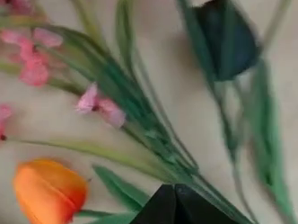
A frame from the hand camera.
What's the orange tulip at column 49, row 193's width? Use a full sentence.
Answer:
From the image, the width of the orange tulip at column 49, row 193 is estimated at 4.5 cm.
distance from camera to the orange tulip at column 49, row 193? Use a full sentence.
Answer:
From the viewpoint of this photo, the orange tulip at column 49, row 193 is 16.7 cm away.
